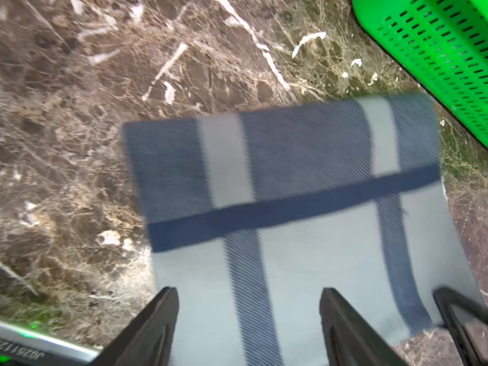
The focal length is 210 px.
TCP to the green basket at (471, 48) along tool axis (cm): 12
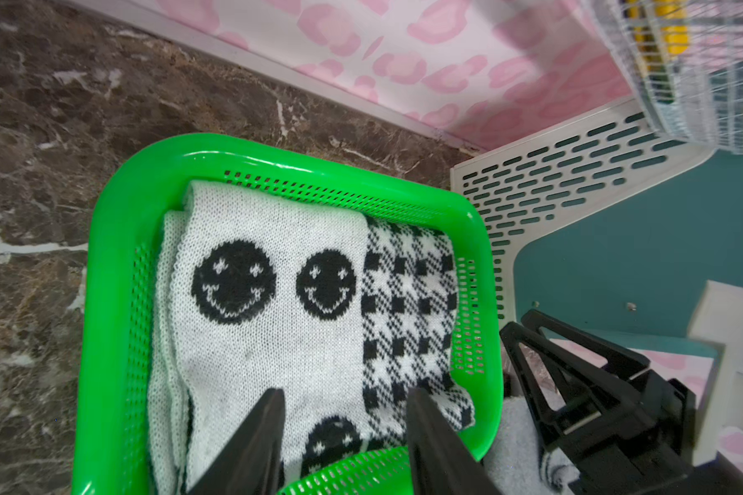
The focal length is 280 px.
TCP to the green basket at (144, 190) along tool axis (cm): 9
